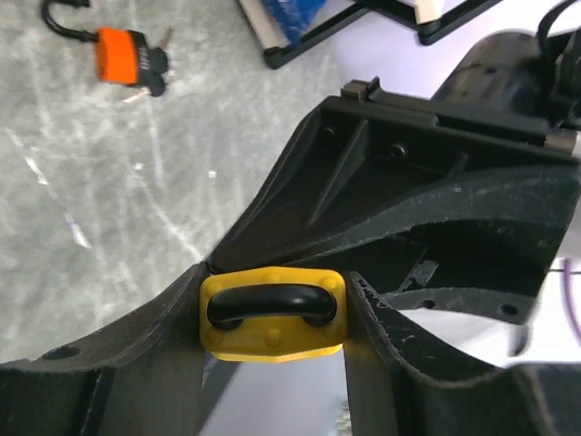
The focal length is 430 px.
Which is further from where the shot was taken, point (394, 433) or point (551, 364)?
point (394, 433)

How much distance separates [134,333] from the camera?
3.46 inches

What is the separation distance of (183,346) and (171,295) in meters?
0.02

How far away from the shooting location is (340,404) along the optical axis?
0.87 m

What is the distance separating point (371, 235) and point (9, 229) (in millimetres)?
277

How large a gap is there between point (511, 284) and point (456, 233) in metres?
0.03

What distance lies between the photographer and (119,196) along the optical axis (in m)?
0.39

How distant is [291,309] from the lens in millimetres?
118

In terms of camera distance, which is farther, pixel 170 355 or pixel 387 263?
pixel 387 263

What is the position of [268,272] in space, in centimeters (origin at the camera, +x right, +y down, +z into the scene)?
(-0.7, 1.6, 12.5)

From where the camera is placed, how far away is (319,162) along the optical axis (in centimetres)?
17.0

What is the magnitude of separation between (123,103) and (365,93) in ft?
0.93

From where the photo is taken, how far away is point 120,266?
1.269 feet

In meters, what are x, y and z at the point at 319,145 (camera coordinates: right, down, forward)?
(0.012, -0.029, 0.174)

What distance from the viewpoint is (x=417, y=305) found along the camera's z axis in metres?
0.18

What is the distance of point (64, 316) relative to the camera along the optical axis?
0.34 meters

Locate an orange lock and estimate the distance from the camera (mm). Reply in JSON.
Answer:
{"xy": [126, 56], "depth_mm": 359}

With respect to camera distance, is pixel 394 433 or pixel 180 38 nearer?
pixel 394 433
